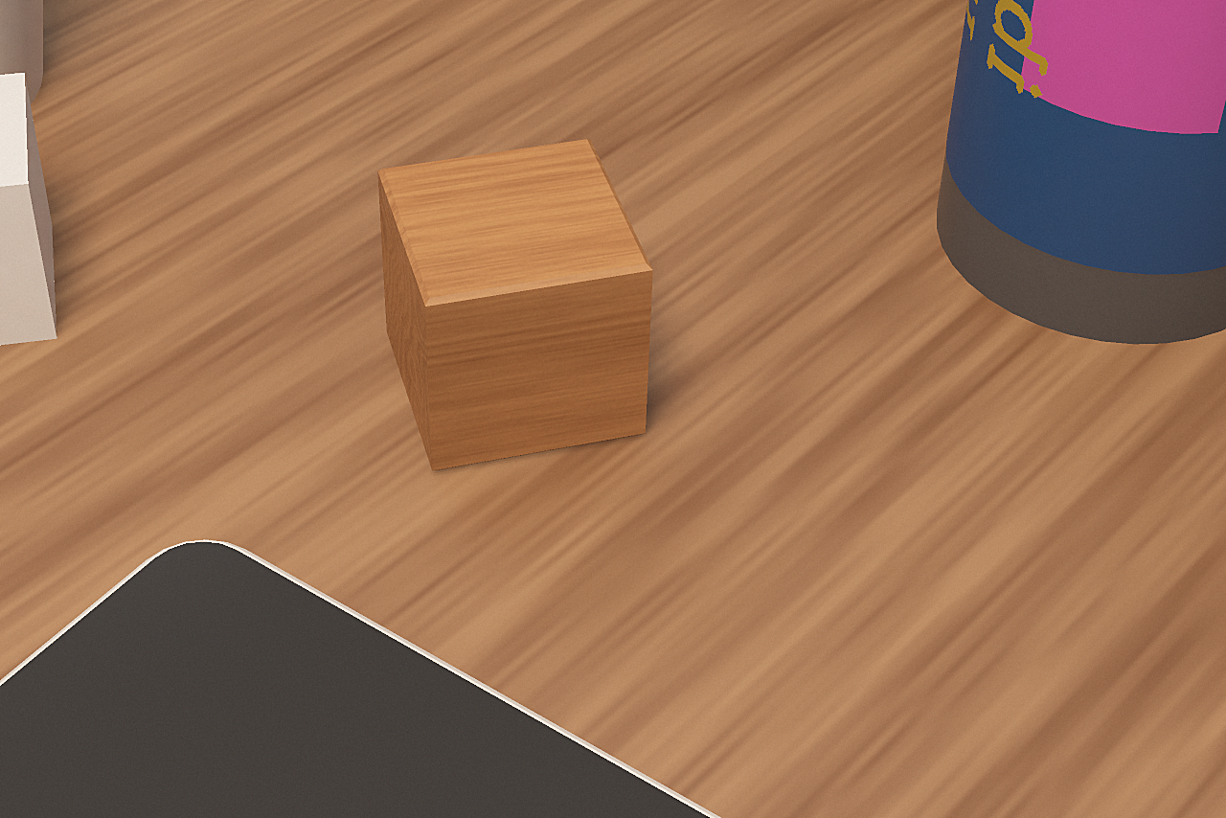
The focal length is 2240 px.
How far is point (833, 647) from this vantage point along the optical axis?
1.061ft

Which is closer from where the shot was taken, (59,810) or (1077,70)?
(59,810)

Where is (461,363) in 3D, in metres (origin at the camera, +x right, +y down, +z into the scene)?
(-0.023, -0.007, 0.335)

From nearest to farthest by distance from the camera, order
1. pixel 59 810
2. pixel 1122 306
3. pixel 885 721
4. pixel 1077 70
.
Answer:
pixel 59 810 → pixel 885 721 → pixel 1077 70 → pixel 1122 306

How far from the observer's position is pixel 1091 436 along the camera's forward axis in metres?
0.358

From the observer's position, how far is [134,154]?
409 mm

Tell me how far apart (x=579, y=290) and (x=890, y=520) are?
0.196 feet

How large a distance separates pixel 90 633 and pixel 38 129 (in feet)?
0.449

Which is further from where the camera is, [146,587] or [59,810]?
[146,587]

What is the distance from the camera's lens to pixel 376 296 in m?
0.380

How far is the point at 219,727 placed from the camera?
0.299 m

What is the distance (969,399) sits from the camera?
364 mm

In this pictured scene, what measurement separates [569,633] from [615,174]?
0.113 meters

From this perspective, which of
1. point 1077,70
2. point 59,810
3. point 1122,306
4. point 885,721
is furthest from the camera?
point 1122,306

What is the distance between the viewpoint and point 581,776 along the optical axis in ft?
0.965

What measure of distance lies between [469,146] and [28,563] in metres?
0.124

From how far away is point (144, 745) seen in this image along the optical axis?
0.972 feet

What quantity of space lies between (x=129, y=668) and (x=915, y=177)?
178mm

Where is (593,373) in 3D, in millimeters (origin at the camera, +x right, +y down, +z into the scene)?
(-3, -6, 343)

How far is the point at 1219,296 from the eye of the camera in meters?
0.373

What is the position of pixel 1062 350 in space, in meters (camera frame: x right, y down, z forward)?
(0.075, -0.010, 0.374)

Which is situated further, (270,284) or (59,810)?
(270,284)
